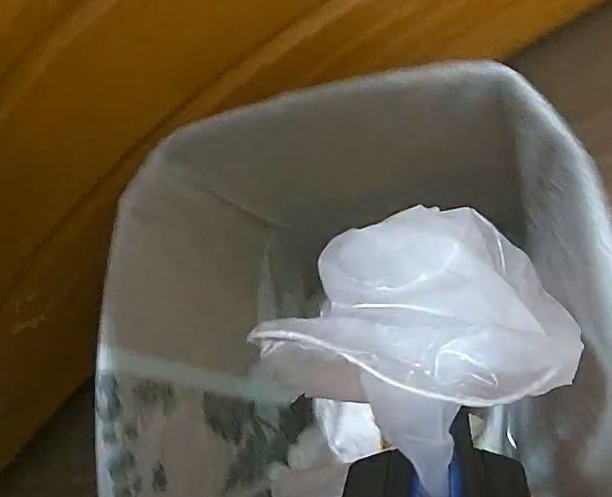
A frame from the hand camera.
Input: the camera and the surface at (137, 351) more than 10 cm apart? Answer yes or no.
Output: Yes
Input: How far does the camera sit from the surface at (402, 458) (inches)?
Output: 3.7 in
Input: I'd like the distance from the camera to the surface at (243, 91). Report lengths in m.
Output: 0.244 m
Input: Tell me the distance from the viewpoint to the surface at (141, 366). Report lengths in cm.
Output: 21.9 cm
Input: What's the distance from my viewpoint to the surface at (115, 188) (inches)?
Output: 9.9 in
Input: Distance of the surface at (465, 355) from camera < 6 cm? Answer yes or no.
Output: No
